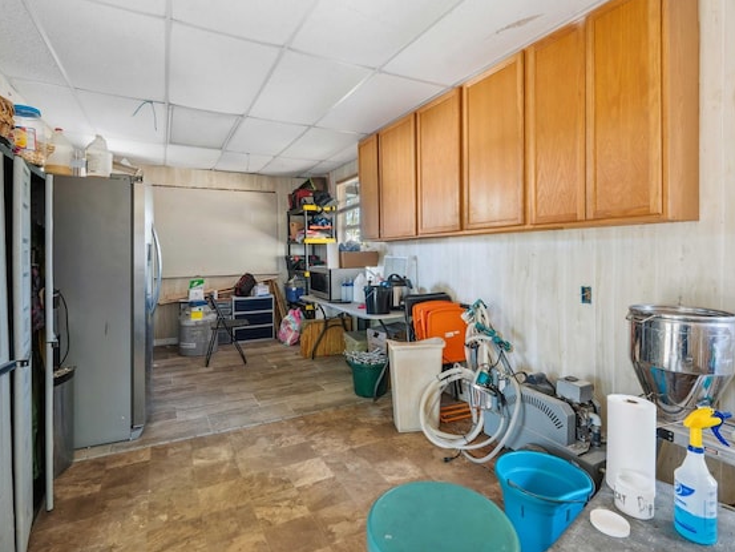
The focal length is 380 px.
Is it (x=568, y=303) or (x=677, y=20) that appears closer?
(x=677, y=20)

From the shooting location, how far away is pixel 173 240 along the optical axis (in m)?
5.61

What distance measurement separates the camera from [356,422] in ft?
10.1

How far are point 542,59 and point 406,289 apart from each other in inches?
90.0

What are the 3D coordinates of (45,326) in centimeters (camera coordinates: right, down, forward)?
(-170, 27, 195)

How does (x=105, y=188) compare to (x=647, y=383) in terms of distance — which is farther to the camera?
(x=105, y=188)

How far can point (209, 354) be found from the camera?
459 centimetres

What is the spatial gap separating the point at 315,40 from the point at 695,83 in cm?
196

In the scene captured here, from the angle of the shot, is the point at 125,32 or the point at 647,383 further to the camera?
the point at 125,32

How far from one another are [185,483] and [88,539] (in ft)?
1.72

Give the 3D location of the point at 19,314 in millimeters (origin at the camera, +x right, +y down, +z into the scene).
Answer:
(-1425, 157, 1504)

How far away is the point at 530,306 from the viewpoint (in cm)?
280

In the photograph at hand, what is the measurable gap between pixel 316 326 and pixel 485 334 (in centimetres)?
267

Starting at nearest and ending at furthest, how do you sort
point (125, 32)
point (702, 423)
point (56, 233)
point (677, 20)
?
point (702, 423)
point (677, 20)
point (125, 32)
point (56, 233)

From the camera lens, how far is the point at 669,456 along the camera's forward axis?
6.71 ft

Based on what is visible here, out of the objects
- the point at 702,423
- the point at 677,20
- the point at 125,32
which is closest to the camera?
the point at 702,423

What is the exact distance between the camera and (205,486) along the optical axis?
7.36 ft

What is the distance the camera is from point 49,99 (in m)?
2.94

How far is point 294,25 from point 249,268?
180 inches

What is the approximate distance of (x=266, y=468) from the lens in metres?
2.42

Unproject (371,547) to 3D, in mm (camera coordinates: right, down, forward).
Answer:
(7, 531, 747)

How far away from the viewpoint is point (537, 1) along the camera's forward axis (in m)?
1.94

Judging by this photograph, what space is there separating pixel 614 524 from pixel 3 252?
7.46ft
